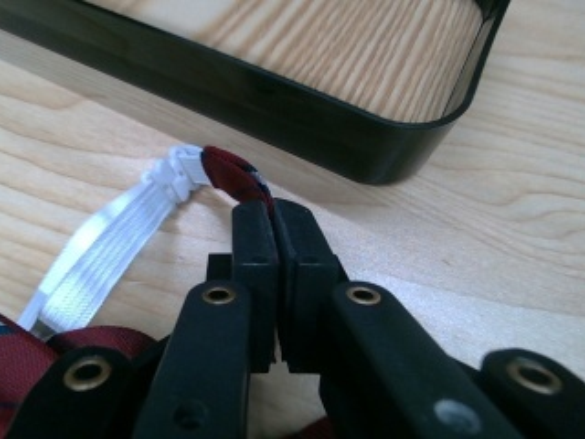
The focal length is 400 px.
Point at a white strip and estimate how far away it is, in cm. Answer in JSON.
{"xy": [105, 244], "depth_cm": 10.1}
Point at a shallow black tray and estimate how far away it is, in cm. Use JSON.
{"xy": [372, 149], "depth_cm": 11.1}
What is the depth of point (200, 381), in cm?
5.3
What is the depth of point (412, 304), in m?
0.110
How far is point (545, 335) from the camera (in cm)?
10.5
